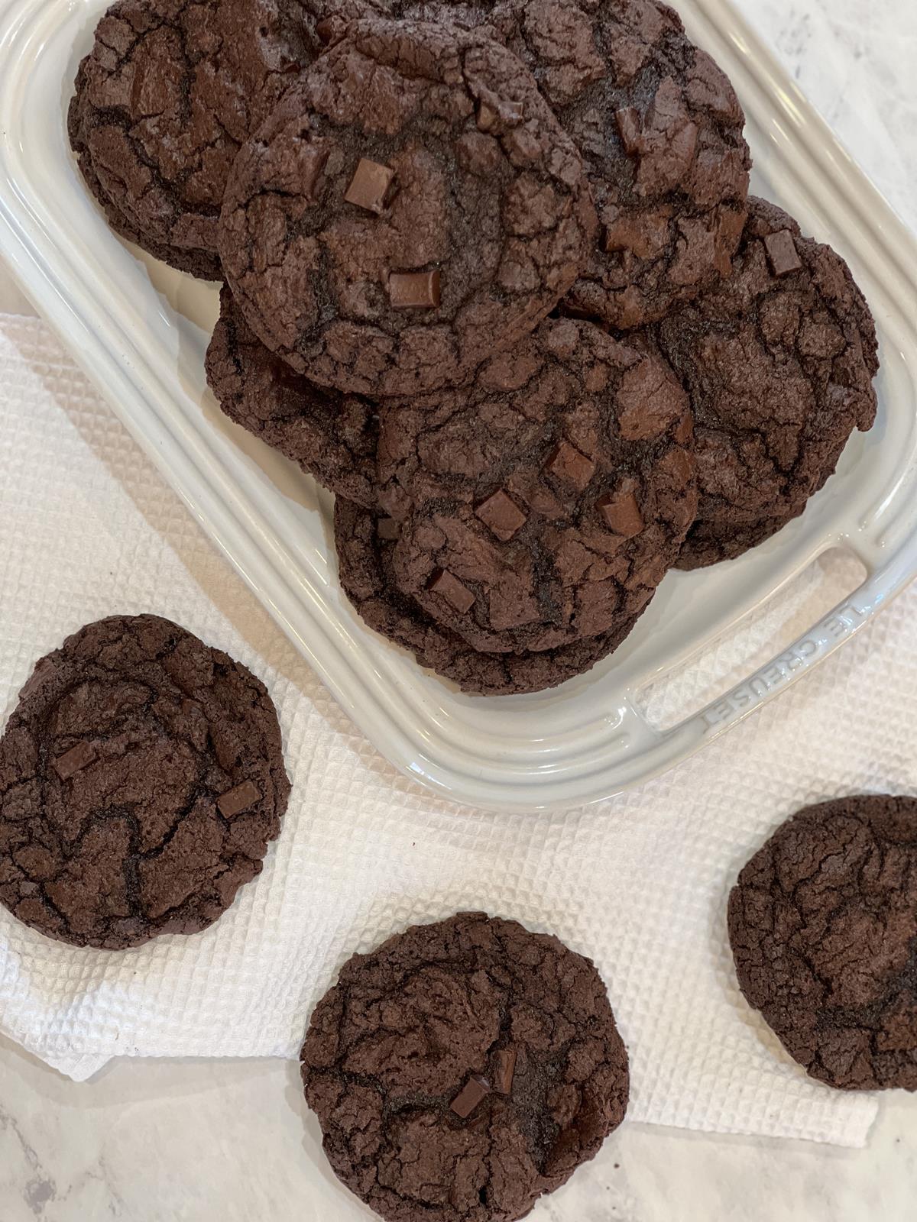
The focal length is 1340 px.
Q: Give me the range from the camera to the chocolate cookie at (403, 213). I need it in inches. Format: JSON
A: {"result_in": 12.3}
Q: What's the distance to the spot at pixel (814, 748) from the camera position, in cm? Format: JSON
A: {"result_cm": 42.1}
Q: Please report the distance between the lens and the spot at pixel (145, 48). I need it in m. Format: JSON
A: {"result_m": 0.341}
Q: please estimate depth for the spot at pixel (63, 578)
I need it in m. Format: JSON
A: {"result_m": 0.404}
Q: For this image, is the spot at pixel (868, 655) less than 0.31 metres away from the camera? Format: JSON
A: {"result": false}
